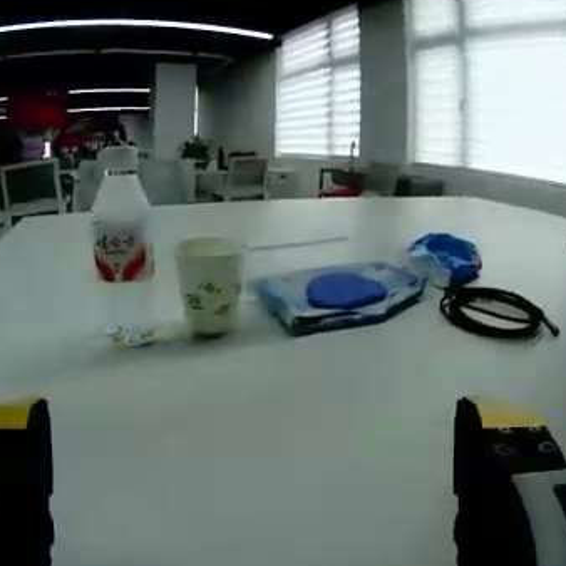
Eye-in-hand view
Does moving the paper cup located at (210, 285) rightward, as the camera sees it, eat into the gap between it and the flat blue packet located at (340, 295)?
Yes.
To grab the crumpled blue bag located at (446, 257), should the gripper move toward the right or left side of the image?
Right.
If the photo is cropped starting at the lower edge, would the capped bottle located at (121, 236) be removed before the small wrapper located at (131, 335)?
No.
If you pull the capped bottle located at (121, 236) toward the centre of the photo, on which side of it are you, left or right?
Right.
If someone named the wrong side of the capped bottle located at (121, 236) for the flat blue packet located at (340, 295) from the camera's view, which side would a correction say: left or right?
Right.
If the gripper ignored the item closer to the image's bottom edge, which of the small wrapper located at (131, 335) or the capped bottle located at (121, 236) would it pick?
The capped bottle.
